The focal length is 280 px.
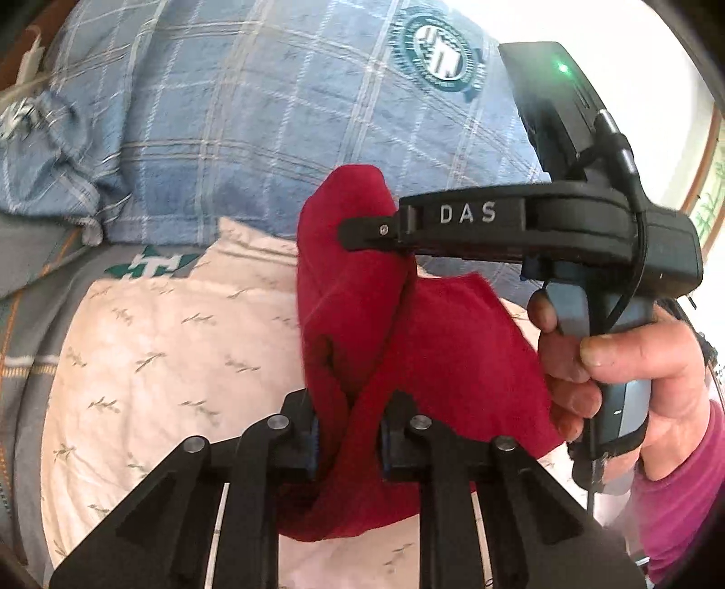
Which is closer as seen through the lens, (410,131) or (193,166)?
(193,166)

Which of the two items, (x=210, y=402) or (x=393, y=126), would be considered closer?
(x=210, y=402)

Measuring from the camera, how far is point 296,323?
8.88 inches

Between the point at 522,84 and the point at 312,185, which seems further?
the point at 312,185

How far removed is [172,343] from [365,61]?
0.334 meters

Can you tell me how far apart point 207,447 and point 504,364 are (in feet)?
0.917

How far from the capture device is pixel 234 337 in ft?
0.642

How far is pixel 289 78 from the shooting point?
0.220 metres

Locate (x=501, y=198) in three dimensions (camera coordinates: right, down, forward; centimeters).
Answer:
(4.1, -2.6, 6.3)

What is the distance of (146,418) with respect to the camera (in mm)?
128

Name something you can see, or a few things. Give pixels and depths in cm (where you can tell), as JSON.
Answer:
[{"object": "pink sleeve", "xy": [680, 494]}, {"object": "cream leaf-print sheet", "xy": [159, 354], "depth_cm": 16.0}, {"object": "red cloth", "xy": [363, 326]}]

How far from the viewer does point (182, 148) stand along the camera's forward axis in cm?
21.5

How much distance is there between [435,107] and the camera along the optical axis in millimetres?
277

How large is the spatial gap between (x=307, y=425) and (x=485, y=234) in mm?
76

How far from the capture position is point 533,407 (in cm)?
22.3

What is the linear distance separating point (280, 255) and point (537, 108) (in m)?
0.271

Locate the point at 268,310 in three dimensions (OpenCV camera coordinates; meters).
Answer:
(-0.068, 0.012, 0.226)

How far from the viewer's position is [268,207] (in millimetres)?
275
